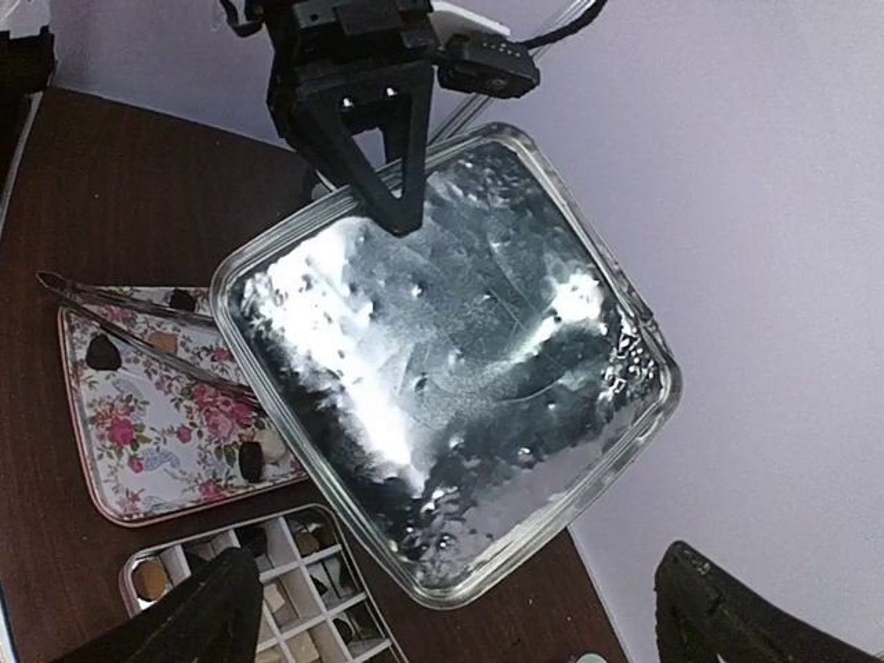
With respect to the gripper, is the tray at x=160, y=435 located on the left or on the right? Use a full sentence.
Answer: The lateral correction needed for the tray at x=160, y=435 is to the left.
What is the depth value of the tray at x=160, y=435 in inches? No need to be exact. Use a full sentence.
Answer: The tray at x=160, y=435 appears at a camera distance of 13 inches.
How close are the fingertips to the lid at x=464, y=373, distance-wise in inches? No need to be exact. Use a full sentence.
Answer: Measured from the fingertips, the lid at x=464, y=373 is 5 inches away.
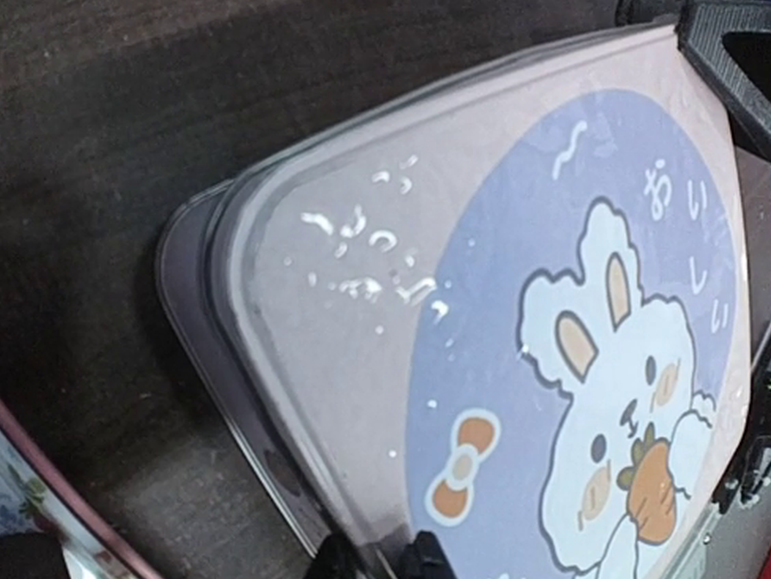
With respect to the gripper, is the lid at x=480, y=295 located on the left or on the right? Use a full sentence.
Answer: The lateral correction needed for the lid at x=480, y=295 is to the right.
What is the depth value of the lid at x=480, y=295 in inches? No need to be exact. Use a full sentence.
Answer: The lid at x=480, y=295 appears at a camera distance of 4 inches.
